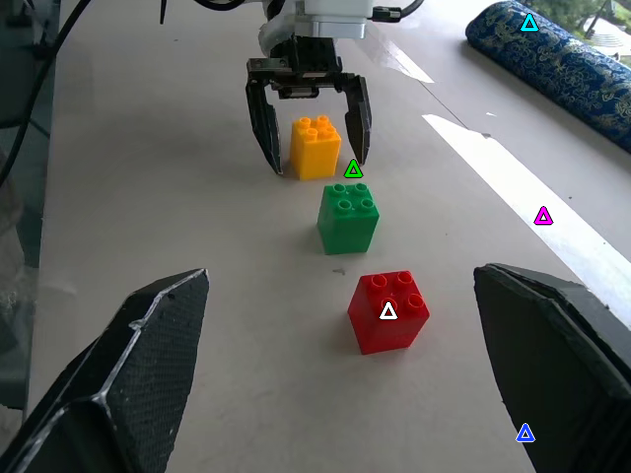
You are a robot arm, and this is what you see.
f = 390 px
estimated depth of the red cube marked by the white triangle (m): 0.186
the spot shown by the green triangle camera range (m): 0.320
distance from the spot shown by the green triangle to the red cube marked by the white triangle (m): 0.163
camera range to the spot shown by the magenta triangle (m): 0.315
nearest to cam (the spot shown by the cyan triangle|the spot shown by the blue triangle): spot shown by the blue triangle
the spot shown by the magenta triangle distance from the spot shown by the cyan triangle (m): 0.321
